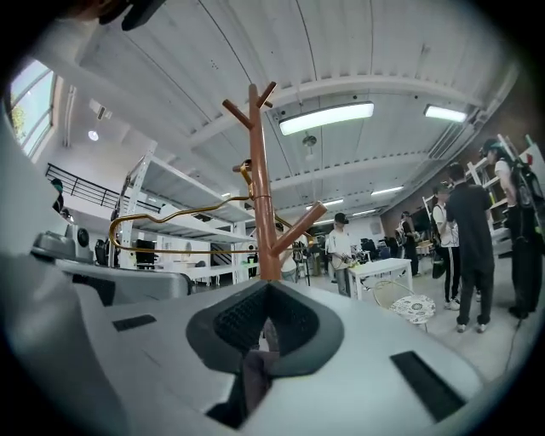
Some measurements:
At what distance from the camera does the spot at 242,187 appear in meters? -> 3.15 meters.
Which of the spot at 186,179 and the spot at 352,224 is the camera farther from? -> Probably the spot at 352,224.
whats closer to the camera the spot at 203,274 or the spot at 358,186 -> The spot at 203,274 is closer to the camera.
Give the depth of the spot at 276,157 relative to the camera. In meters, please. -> 2.42 meters or so.
